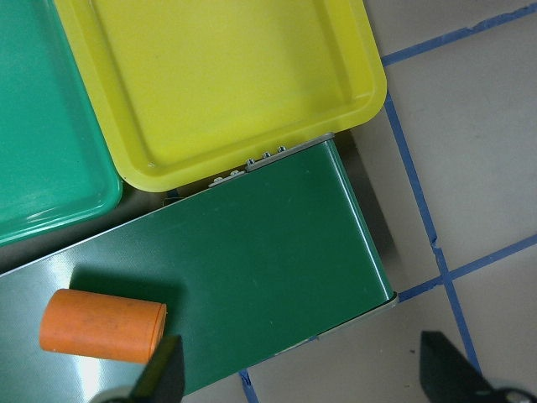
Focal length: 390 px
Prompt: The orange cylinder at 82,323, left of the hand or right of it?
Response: For the orange cylinder at 82,323, it's left.

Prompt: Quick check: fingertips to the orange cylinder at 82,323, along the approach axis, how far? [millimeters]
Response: Estimated 127 mm.

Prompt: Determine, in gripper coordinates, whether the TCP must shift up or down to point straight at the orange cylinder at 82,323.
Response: It's down.

